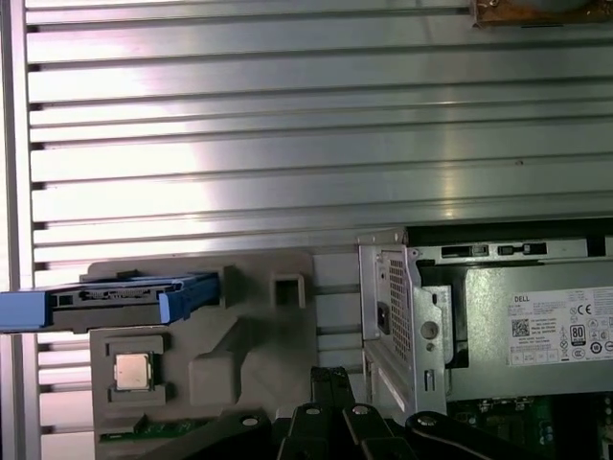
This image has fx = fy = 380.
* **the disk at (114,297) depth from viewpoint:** 22.1cm
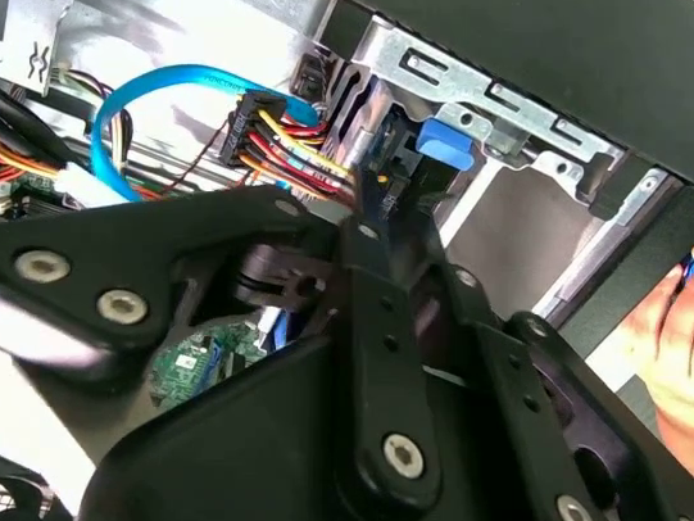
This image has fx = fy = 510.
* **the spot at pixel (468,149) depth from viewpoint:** 14.5cm
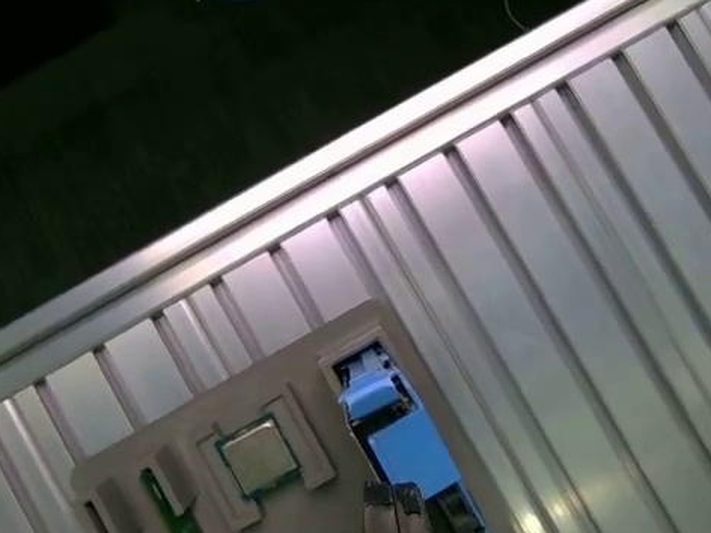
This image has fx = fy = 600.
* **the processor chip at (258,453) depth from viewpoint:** 32.7cm
